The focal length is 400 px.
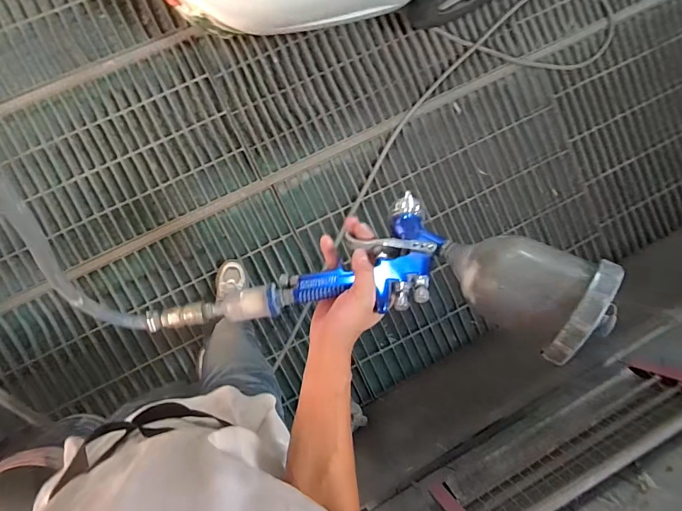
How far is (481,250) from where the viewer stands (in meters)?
0.415

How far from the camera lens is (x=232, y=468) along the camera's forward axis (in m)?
0.383

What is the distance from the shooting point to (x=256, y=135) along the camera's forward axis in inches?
54.19

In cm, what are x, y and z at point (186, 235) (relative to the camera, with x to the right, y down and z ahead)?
(-53.4, -6.7, 132.0)

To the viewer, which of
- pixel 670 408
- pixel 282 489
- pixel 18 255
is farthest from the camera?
pixel 18 255

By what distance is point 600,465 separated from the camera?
79.6 cm

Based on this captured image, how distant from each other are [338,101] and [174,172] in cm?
62.1

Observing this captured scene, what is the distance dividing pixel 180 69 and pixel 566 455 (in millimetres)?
1493

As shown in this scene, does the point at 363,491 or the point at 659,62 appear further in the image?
the point at 659,62

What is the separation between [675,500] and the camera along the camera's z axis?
0.738 metres

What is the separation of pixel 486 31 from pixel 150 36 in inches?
44.80

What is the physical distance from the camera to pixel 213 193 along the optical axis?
4.392 ft

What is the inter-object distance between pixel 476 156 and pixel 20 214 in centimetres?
158.0

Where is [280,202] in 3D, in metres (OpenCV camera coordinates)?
(-0.215, -0.180, 1.374)

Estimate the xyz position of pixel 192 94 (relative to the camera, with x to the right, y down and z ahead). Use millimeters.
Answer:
(-504, -540, 1322)

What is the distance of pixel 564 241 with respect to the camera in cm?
159.4

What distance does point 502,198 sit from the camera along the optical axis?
1.550 meters

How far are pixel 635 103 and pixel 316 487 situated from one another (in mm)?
1797

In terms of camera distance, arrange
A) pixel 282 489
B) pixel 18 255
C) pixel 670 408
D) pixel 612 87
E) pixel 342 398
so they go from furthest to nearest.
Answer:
1. pixel 612 87
2. pixel 18 255
3. pixel 670 408
4. pixel 342 398
5. pixel 282 489

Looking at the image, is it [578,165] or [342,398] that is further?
[578,165]

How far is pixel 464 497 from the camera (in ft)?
2.751

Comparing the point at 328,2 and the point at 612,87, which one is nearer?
the point at 328,2

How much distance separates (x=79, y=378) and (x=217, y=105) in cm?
103.2
